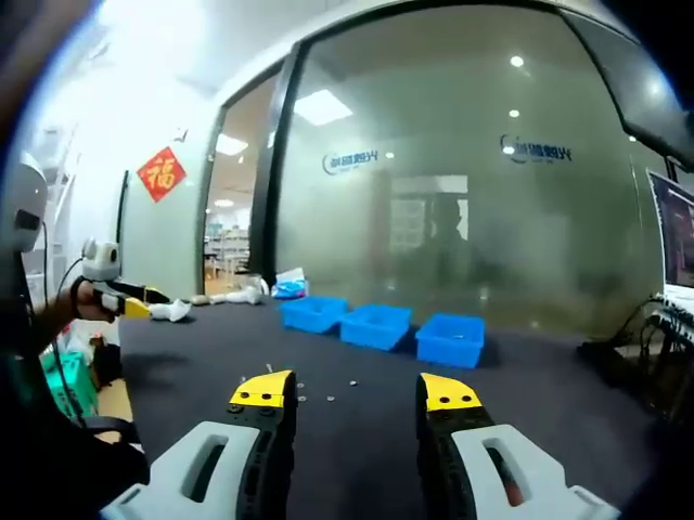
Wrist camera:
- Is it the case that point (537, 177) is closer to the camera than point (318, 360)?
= no
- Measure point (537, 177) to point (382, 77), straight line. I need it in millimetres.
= 687
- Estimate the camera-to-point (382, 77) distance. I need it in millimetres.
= 684
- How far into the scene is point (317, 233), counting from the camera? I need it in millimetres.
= 879
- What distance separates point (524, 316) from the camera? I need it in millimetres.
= 514
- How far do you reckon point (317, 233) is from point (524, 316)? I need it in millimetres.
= 775
